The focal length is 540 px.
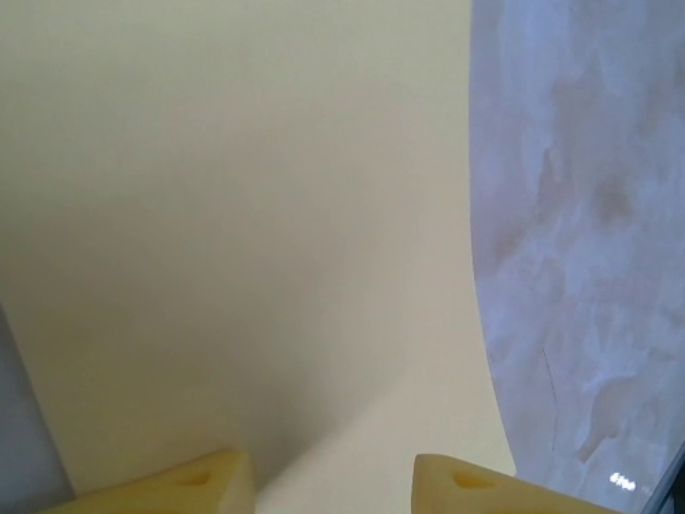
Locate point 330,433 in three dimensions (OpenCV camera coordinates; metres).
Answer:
(-0.002, 0.035, 0.106)

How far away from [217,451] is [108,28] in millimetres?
65

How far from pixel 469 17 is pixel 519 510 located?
0.099 meters

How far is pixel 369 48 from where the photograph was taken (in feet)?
0.334

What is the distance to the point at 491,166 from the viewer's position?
132 millimetres

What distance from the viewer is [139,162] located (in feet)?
0.247

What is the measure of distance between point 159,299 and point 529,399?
0.391ft

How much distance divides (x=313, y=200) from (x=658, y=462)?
23.5 centimetres

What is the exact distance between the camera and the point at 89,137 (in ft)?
0.232

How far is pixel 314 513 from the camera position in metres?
0.106

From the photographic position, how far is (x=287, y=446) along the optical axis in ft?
0.324

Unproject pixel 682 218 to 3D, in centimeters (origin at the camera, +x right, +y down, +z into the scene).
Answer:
(13.9, -1.6, 22.3)

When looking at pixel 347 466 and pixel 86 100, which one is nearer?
pixel 86 100

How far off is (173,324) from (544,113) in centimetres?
11.2

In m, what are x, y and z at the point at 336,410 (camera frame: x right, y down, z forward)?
(-0.001, 0.031, 0.107)

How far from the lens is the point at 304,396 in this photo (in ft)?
0.330

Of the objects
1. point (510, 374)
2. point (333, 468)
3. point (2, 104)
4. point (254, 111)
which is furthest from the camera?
point (510, 374)

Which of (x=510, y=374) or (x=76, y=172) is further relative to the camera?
(x=510, y=374)

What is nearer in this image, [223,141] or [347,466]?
[223,141]

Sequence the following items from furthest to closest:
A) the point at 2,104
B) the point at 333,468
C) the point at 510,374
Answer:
1. the point at 510,374
2. the point at 333,468
3. the point at 2,104

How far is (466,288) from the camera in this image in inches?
5.14

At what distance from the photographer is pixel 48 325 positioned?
0.070 metres

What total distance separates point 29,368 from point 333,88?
66mm
